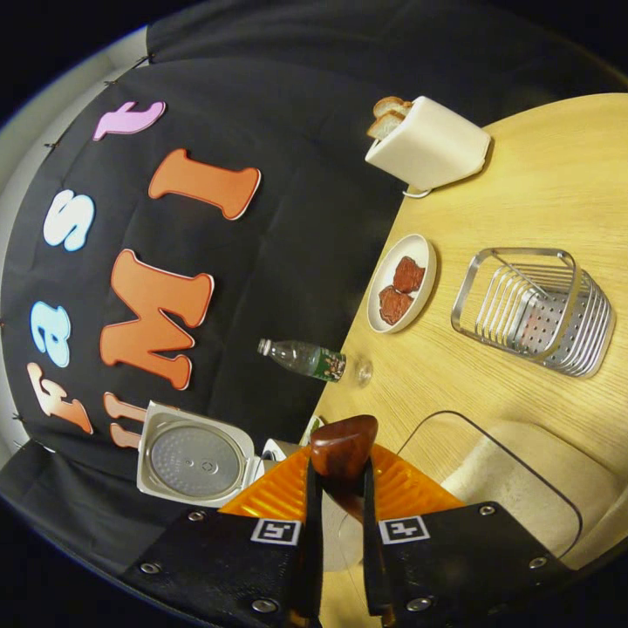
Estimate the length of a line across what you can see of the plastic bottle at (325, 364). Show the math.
Actual span ≈ 22.5 cm
Opposite edges: (258, 346), (370, 376)
Apparent span = sqrt((370 - 258)^2 + (376 - 346)^2) = 116 px
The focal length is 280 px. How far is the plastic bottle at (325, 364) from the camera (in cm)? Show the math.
Depth = focal length * actual span / apparent span = 280 * 22.5 / 116 = 54.3 cm
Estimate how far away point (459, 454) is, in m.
0.264
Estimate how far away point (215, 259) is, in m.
0.655
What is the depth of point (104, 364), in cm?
63.4
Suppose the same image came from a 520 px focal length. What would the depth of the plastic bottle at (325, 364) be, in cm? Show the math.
Depth = focal length * actual span / apparent span = 520 * 22.5 / 116 = 100.9 cm
